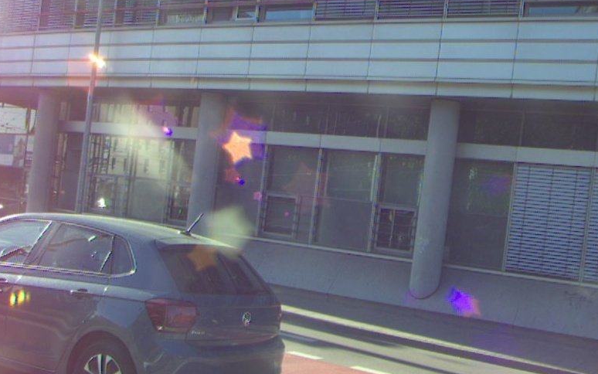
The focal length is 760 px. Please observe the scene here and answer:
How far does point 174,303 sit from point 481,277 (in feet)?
36.5

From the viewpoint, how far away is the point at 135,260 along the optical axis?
5.67 metres

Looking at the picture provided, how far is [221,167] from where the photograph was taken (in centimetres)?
1932

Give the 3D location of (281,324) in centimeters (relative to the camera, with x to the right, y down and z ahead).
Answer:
(-14, 105, 602)

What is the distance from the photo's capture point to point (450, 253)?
630 inches

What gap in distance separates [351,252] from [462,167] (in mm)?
3005

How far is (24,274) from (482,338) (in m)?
9.48

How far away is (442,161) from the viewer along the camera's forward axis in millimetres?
15422

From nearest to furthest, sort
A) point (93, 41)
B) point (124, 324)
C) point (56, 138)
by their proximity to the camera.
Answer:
point (124, 324) → point (93, 41) → point (56, 138)

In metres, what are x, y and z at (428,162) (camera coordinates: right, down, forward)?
(2.64, -0.46, 15.56)

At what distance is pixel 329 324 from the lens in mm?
13318

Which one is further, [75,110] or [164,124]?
[75,110]

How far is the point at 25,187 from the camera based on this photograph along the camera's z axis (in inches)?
986

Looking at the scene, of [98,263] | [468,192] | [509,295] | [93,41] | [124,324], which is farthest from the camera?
[93,41]

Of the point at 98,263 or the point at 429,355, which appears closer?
the point at 98,263

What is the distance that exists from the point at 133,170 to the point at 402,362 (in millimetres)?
12143

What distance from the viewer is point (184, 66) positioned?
1845 centimetres

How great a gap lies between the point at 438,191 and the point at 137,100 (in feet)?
30.9

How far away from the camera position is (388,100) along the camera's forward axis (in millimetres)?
16261

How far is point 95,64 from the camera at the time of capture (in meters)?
19.5

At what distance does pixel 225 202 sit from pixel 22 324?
43.9 feet

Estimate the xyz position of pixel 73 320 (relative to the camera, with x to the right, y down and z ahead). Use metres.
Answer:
(-1.66, 0.95, 5.60)
